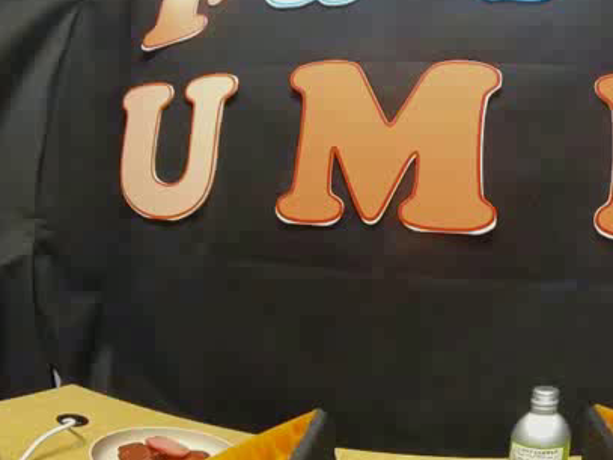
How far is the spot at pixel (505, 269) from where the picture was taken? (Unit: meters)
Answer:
0.703
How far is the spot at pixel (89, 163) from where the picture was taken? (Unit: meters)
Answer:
1.076
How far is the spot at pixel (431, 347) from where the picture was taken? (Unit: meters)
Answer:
0.734
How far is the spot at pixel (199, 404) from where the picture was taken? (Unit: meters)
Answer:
0.909
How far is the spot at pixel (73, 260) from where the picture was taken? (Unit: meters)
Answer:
1.071
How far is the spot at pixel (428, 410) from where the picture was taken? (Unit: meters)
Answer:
0.726
